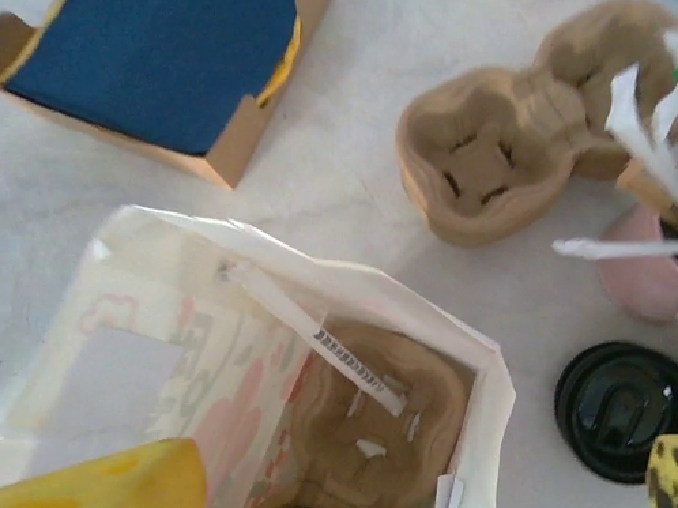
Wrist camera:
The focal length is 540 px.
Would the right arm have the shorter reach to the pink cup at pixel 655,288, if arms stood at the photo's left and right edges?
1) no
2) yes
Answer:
2) yes
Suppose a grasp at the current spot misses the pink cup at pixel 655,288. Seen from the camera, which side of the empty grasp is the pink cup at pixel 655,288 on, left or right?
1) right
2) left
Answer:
1) right
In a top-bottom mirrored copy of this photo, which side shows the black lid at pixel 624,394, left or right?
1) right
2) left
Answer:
1) right
